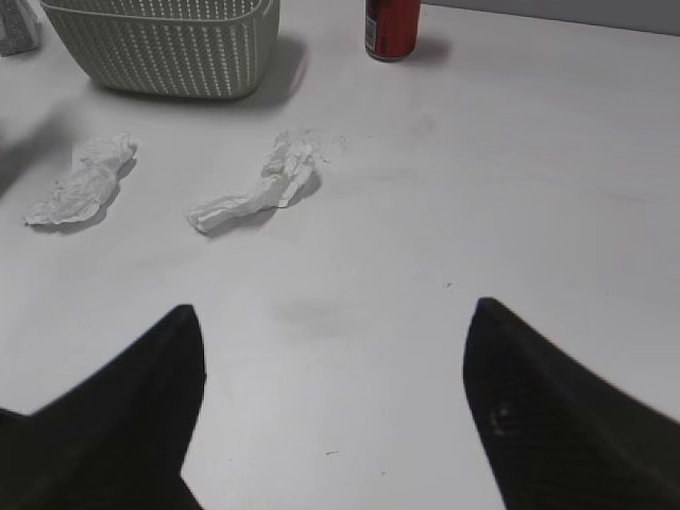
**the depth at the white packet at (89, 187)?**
42 cm

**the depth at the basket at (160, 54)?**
47 cm

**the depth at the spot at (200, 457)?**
31 cm

